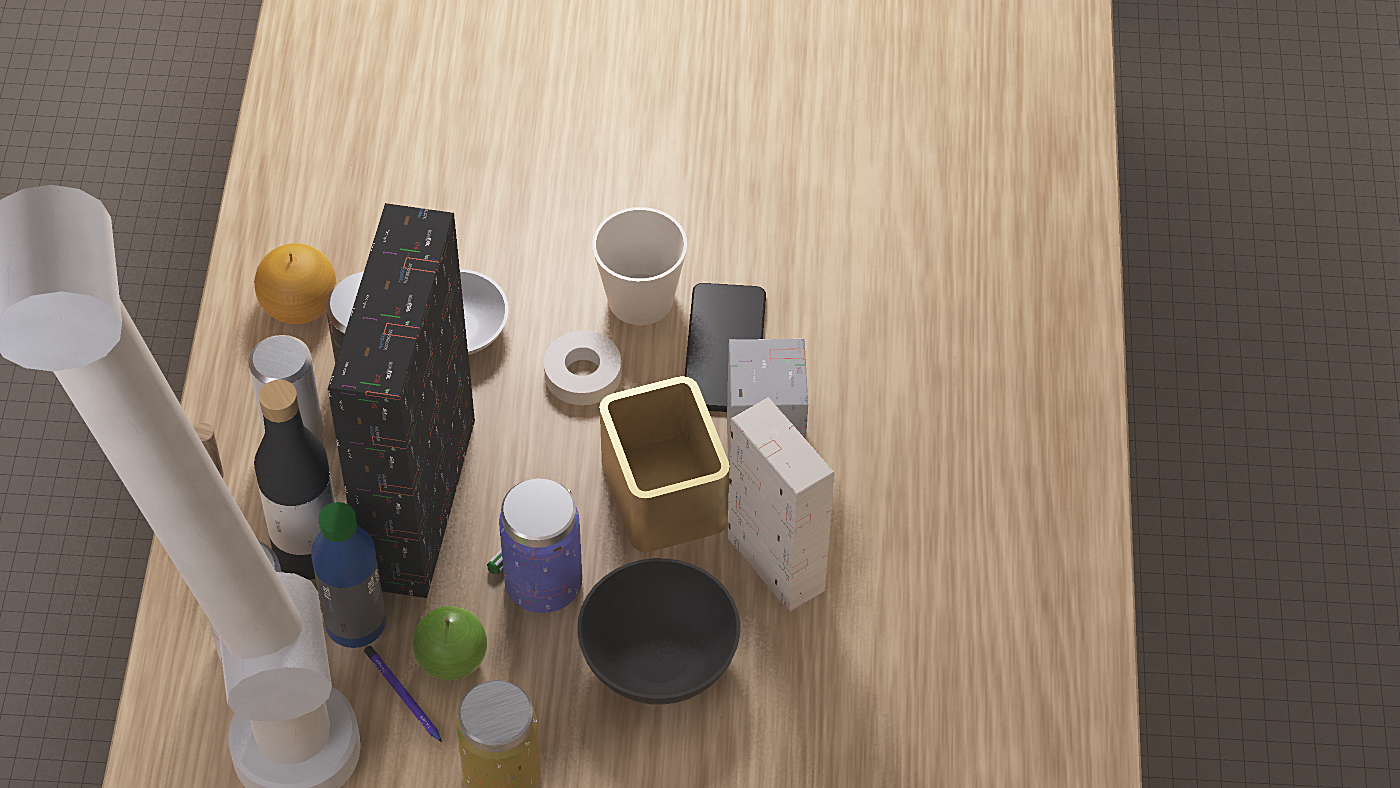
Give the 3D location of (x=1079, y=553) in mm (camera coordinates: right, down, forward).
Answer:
(329, 138, 2436)

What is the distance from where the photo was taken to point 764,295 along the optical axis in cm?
258.8

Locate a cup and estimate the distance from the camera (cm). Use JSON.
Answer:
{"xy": [640, 263], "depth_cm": 259.7}

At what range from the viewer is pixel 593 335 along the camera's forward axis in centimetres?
254.6

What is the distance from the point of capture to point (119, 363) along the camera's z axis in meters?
1.820

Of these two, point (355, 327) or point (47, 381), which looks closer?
point (355, 327)

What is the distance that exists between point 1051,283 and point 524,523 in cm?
59.5

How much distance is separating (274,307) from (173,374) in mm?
839

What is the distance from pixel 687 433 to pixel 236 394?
1.340ft

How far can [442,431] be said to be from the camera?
93.04 inches

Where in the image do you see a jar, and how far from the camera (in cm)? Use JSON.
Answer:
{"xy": [498, 737], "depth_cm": 220.9}

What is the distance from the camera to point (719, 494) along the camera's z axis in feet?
7.862

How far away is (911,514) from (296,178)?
68.4 cm

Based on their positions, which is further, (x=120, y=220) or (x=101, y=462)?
(x=120, y=220)

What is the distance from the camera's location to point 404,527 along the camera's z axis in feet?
7.602

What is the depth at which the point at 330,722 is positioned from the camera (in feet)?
7.527

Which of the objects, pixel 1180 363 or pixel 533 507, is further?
pixel 1180 363

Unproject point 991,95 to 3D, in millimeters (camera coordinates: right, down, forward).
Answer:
(284, -291, 2744)

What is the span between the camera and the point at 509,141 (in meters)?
2.705
